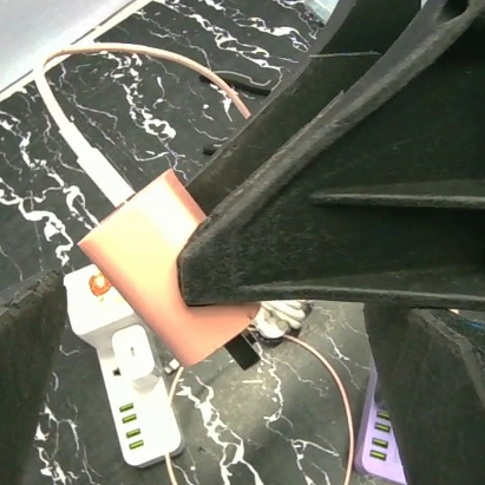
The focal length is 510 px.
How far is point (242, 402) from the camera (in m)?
0.459
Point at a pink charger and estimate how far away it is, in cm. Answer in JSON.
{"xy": [132, 247], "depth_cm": 11.8}
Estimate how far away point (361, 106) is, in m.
0.102
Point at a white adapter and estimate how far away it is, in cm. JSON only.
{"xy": [104, 321], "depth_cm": 40.7}
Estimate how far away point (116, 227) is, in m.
0.118
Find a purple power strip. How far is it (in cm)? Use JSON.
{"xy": [379, 463], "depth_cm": 40.4}
